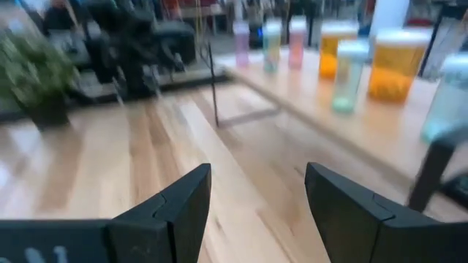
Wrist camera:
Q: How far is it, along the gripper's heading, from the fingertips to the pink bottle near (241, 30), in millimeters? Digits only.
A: 333
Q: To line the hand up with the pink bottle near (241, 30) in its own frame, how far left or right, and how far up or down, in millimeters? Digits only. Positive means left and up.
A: 2, 77
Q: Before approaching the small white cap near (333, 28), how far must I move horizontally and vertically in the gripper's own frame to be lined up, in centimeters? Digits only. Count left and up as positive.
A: -11.4, 7.5
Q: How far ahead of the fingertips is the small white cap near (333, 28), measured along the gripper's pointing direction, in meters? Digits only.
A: 0.234
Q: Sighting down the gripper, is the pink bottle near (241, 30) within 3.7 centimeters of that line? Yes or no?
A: No.
